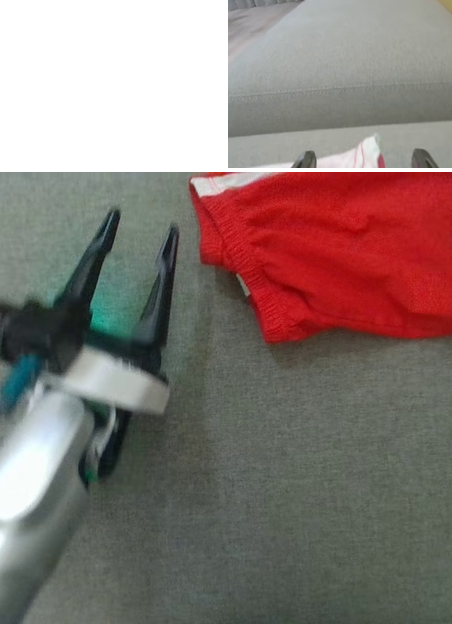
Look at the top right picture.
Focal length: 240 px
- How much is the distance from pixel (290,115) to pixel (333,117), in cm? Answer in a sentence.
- The Euclidean distance from pixel (290,115) to pixel (333,117) measures 7.5 cm.
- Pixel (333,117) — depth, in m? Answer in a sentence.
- Seen from the camera, pixel (333,117) lies at a depth of 0.408 m.
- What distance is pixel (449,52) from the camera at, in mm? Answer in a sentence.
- The estimated depth of pixel (449,52) from the camera is 440 mm.
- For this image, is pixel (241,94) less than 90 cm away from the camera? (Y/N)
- Y
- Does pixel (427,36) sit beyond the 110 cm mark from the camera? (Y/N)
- N
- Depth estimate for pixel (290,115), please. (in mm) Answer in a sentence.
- From the lens, pixel (290,115) is about 423 mm away.
